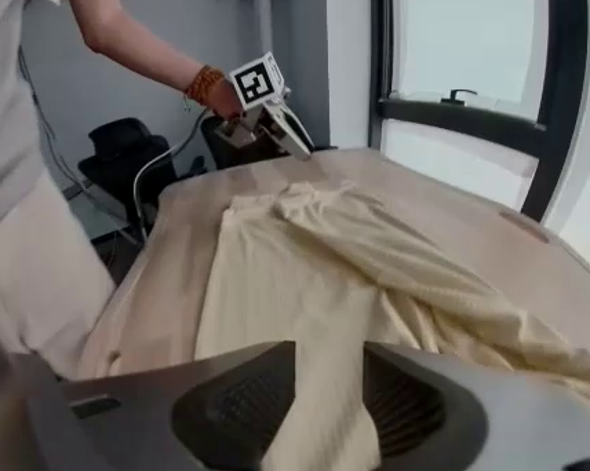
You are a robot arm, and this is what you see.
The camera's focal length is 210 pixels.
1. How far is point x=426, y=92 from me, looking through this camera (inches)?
About 28.6 in.
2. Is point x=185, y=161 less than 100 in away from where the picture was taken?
Yes
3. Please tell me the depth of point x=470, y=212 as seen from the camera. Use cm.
Depth: 31.8 cm.
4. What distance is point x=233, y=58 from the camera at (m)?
Its depth is about 1.478 m.
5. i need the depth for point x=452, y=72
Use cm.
56.3 cm.
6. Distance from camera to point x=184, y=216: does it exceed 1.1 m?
No
